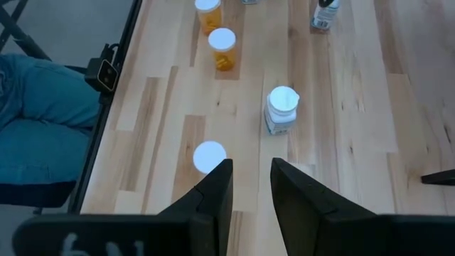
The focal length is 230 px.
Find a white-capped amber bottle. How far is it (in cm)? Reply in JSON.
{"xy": [209, 13], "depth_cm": 41.5}
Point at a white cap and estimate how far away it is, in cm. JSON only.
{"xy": [222, 36], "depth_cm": 38.5}
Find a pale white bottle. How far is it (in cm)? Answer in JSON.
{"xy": [280, 109], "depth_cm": 31.3}
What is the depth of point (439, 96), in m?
0.394
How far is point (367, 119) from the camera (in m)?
0.388
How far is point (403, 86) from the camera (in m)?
0.405
